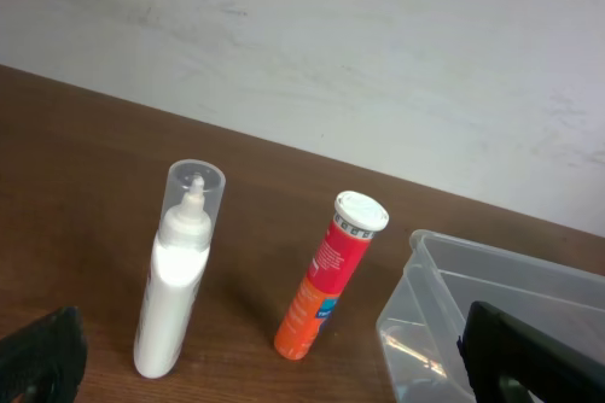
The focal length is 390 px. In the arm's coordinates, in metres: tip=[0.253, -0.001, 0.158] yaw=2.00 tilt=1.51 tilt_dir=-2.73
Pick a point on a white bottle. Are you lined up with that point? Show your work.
White bottle: at (197, 180)
Where the gripper would land if lowered vertically: below the picture
Offset right in the picture: about -0.033 m
Offset up in the picture: about 0.109 m
Picture right, in the arm's axes = (cos(yaw), sin(yaw)) = (cos(2.00), sin(2.00)) = (-0.416, 0.909)
Picture up, in the arm's axes = (-sin(yaw), cos(yaw)) = (-0.909, -0.416)
Move = offset right * picture right + offset up * picture up = -0.033 * (-0.416, 0.909) + 0.109 * (-0.909, -0.416) = (-0.085, -0.075) m
Target = tip + move = (0.253, -0.001) + (-0.085, -0.075) = (0.168, -0.076) m
Distance to move = sqrt((-0.085)^2 + (-0.075)^2) = 0.113 m
Lined up (within 0.02 m)? 0.113 >= 0.02, so no
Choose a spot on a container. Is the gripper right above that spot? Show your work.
Container: at (594, 311)
Where the gripper would land if lowered vertically: below the picture
Offset right in the picture: about 0.342 m
Offset up in the picture: about 0.190 m
Picture right, in the arm's axes = (cos(yaw), sin(yaw)) = (cos(2.00), sin(2.00)) = (-0.416, 0.909)
Picture up, in the arm's axes = (-sin(yaw), cos(yaw)) = (-0.909, -0.416)
Move = offset right * picture right + offset up * picture up = 0.342 * (-0.416, 0.909) + 0.190 * (-0.909, -0.416) = (-0.315, 0.232) m
Target = tip + move = (0.253, -0.001) + (-0.315, 0.232) = (-0.062, 0.231) m
Distance to move = sqrt((-0.315)^2 + 0.232^2) = 0.391 m
Lined up (within 0.02 m)? 0.391 >= 0.02, so no
